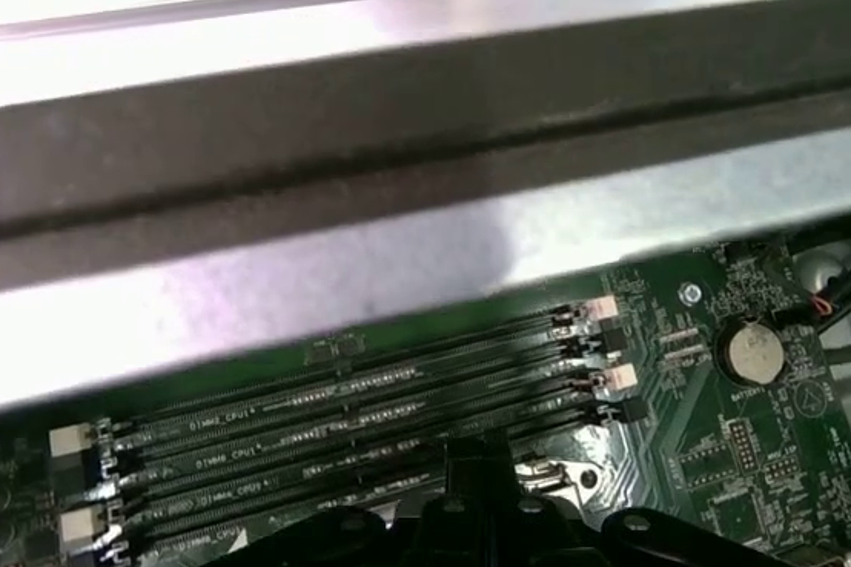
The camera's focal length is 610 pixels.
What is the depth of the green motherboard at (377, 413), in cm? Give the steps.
Actual size ≈ 25.7 cm
Endpoints: (15, 415), (841, 411)
Size in the image = √((841 - 15)² + (415 - 411)²) = 826 px
Distance = focal length × actual size / size in the image = 610 × 25.7 / 826 = 19.0 cm
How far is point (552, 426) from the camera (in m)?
0.18
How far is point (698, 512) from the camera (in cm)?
19.1
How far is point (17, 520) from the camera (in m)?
0.16
